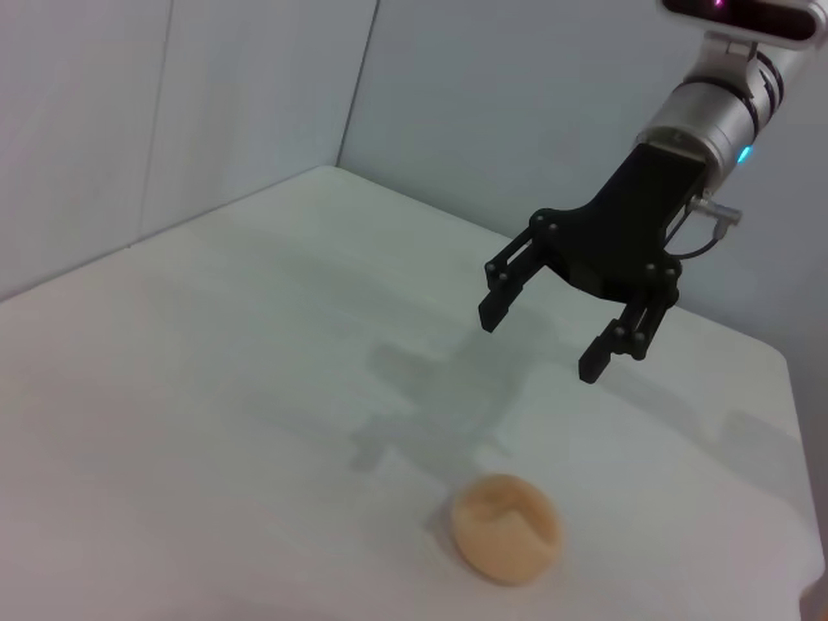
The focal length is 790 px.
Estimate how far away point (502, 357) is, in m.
0.684
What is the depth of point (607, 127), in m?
0.855
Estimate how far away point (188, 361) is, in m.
0.548
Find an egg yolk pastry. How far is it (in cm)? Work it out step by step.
Position in the image: (507, 525)
Edge pixels: (465, 488), (546, 569)
Size in pixels = sqrt((546 - 465)^2 + (569 - 488)^2) = 115 px
Real size ≈ 7.0 cm
Distance from the camera = focal length * real size / size in pixels = 790 * 7.0 / 115 = 48.1 cm
